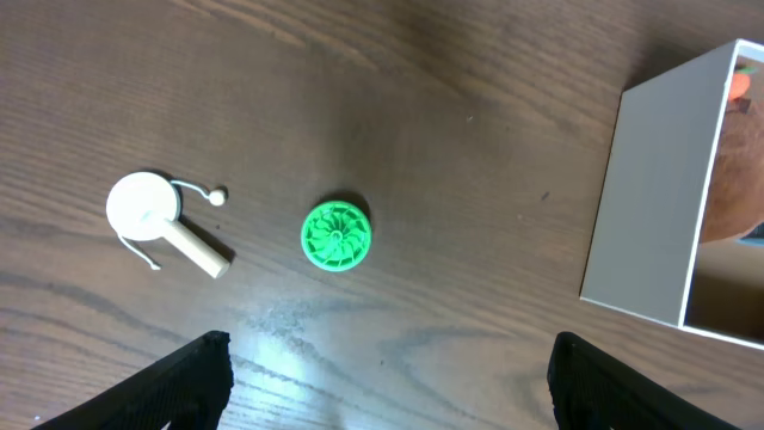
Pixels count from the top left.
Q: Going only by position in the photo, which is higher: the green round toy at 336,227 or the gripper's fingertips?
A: the green round toy at 336,227
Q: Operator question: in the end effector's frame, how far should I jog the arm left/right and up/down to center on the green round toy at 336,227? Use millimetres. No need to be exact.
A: left: 35; down: 62
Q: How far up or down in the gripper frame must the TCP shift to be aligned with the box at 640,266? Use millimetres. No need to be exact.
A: down: 81
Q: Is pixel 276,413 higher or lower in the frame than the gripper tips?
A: lower
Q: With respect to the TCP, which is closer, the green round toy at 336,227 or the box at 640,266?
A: green round toy
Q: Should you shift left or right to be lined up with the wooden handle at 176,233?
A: left
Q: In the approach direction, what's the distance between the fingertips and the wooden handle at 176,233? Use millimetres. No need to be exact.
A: 178
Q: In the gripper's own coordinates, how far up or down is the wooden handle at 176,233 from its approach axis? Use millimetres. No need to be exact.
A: down: 65
